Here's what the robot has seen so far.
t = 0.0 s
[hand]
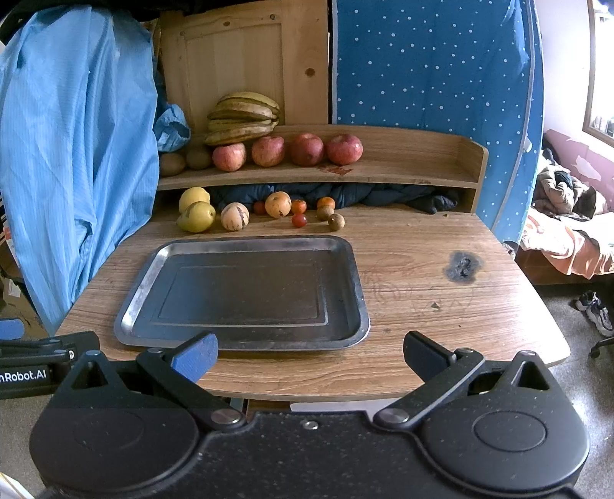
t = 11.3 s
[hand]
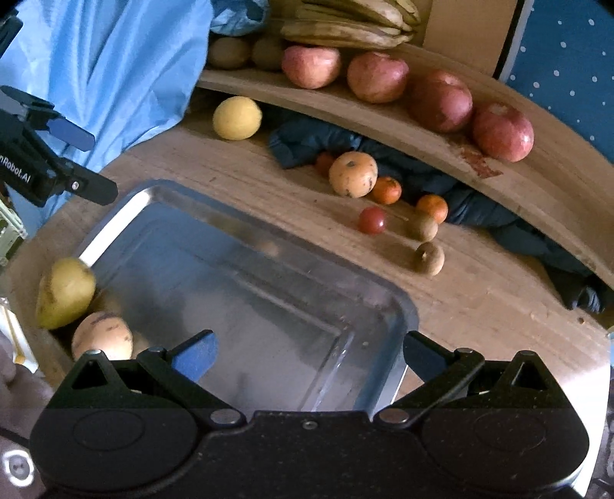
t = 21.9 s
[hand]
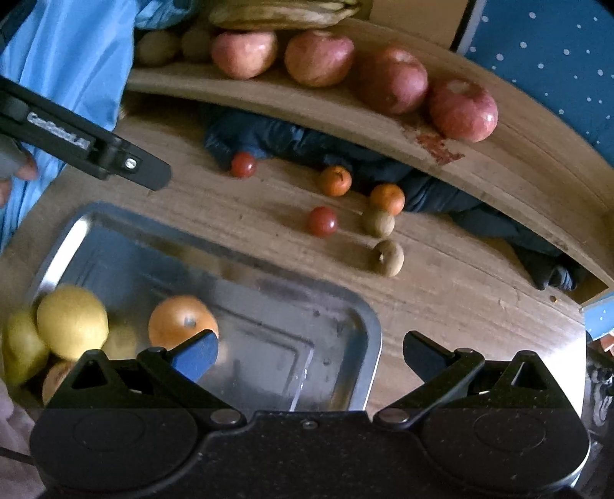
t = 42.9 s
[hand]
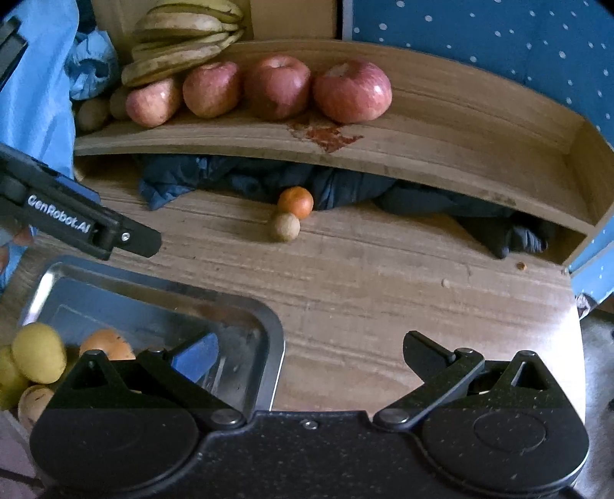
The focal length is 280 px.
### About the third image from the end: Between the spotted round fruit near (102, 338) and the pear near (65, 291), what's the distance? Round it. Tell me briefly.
Estimated: 6cm.

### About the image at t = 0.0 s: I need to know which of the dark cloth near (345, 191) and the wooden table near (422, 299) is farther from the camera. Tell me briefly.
The dark cloth, it's more distant.

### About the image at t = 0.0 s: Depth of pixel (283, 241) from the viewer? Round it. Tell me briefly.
Close to 42cm.

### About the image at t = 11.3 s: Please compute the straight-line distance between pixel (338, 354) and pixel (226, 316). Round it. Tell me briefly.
I get 9cm.

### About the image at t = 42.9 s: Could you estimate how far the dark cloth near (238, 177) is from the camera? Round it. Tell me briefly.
The camera is 27cm from the dark cloth near (238, 177).

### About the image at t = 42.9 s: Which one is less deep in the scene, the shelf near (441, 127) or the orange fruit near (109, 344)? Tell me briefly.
The orange fruit is in front.

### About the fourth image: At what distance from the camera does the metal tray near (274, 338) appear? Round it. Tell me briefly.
Depth: 19cm.

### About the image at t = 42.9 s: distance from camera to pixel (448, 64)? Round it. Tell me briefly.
It's roughly 20cm from the lens.

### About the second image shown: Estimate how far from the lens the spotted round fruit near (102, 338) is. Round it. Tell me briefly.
That's 15cm.

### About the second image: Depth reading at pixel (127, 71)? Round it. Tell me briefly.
Roughly 24cm from the viewpoint.

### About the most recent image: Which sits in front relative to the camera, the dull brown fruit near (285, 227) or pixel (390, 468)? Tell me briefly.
The nearer one is pixel (390, 468).

